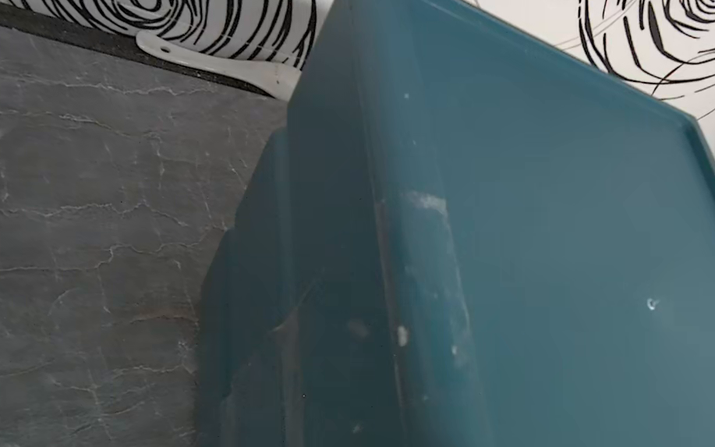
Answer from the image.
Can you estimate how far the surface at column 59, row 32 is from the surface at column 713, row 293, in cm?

41.2 cm.

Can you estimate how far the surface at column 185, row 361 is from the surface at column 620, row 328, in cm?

24.2 cm.

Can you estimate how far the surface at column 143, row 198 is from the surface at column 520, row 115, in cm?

25.5 cm.

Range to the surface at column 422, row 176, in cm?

12.9 cm.

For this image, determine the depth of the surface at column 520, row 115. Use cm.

16.9 cm.

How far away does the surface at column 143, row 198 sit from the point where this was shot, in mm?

351 mm.

